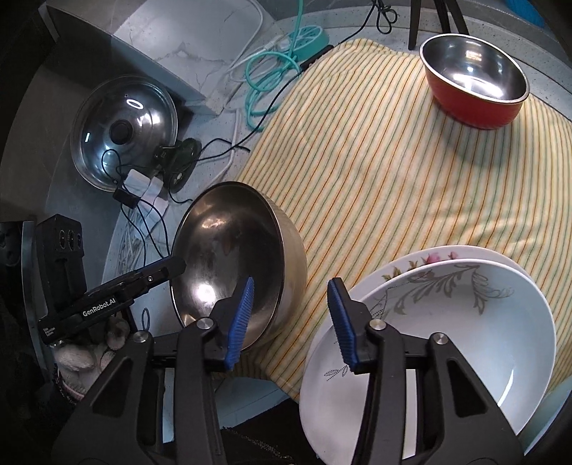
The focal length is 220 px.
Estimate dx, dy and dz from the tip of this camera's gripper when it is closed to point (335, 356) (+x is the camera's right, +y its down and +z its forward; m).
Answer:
(0.032, 0.053, 0.001)

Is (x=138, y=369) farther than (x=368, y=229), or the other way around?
(x=368, y=229)

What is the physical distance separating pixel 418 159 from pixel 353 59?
0.185m

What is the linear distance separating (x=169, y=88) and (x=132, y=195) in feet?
0.916

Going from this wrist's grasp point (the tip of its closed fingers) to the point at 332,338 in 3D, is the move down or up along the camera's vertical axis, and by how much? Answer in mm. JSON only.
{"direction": "down", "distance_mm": 35}

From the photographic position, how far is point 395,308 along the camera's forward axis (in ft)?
0.386

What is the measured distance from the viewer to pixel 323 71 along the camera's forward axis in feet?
0.803

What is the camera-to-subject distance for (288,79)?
336mm

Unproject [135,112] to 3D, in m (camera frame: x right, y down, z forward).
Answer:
(-0.389, -0.291, 0.405)

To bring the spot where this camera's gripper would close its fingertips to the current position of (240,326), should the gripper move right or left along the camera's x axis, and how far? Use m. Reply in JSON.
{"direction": "left", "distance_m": 0.021}

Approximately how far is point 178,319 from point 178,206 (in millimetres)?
291

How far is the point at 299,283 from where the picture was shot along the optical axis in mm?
155

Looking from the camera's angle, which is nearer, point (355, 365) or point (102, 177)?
point (355, 365)

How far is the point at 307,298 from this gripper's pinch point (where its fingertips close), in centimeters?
6.4

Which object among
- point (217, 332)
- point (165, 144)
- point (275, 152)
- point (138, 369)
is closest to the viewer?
point (138, 369)

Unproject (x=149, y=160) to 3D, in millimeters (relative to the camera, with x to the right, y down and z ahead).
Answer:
(-353, -169, 461)

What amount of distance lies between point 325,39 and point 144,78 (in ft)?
1.442

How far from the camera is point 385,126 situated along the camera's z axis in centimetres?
18.3

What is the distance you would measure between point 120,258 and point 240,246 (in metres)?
0.576

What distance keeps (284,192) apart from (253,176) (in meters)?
0.055

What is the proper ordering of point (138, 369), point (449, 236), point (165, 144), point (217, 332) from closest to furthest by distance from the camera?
point (138, 369), point (217, 332), point (449, 236), point (165, 144)

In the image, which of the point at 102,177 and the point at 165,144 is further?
the point at 165,144

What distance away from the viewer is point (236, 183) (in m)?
0.172

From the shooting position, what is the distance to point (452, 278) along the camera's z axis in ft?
0.318

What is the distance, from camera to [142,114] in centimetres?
41.4

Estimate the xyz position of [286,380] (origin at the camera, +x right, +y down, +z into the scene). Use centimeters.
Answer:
(-0.1, 14.9, 17.4)

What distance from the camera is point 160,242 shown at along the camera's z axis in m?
0.419
